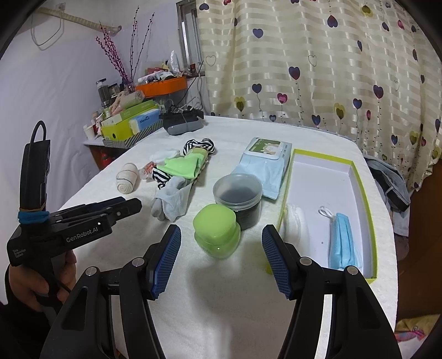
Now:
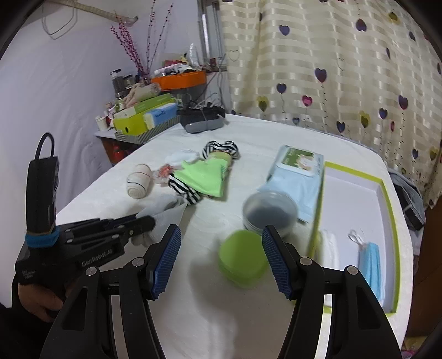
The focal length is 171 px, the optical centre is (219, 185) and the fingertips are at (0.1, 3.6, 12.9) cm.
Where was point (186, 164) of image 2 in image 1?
[168, 160]
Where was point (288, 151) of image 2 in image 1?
[256, 141]
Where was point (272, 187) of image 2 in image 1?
[239, 170]
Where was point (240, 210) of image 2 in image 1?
[212, 190]
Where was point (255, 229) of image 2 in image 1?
[224, 203]
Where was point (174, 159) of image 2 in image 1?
[157, 157]
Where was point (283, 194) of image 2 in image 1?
[248, 176]
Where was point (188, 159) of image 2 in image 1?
[169, 156]
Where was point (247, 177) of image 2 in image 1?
[223, 169]
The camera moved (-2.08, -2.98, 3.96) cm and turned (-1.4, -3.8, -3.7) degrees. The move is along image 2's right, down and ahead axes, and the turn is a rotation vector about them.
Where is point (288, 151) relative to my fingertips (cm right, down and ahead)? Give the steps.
Same point in image 1: (256, 141)
Lens distortion: too large to triangulate
Depth ≈ 28.5 cm
Right of the camera ≈ 12.3 cm
Down from the camera ≈ -6.0 cm
From the fingertips = (right, down, depth) - fingertips = (12.3, -6.0, 28.5) - (0.1, 3.6, 12.9) = (12.2, -9.6, 15.6) cm
Between the fingers? no
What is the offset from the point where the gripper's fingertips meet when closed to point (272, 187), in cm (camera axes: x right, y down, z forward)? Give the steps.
Same point in image 1: (239, 170)
Lens distortion: too large to triangulate
Depth ≈ 23.7 cm
Right of the camera ≈ 7.6 cm
Down from the camera ≈ 0.3 cm
From the fingertips = (right, down, depth) - fingertips = (7.6, 0.3, 23.7) - (0.1, 3.6, 12.9) = (7.5, -3.3, 10.8) cm
Between the fingers? no
